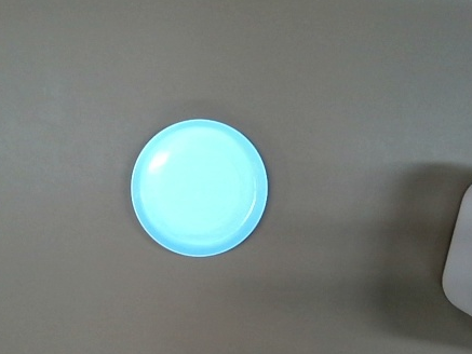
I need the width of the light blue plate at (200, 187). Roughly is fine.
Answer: approx. 19 cm
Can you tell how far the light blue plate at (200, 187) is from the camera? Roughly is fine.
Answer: approx. 58 cm
